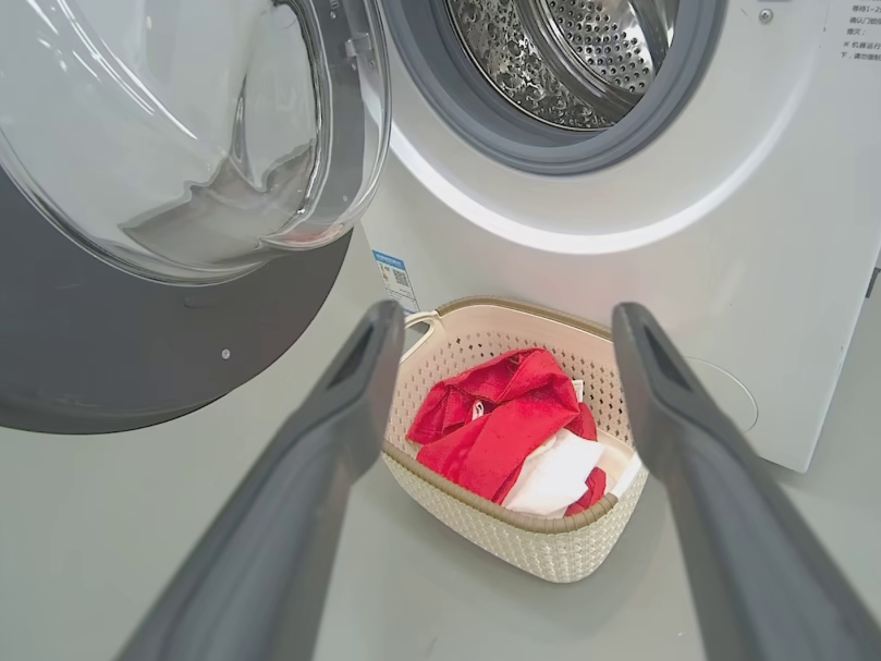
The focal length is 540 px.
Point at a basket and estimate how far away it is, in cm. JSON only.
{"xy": [480, 327], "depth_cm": 63.7}
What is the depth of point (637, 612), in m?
0.480
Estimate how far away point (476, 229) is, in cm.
59.4
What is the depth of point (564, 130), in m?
0.521
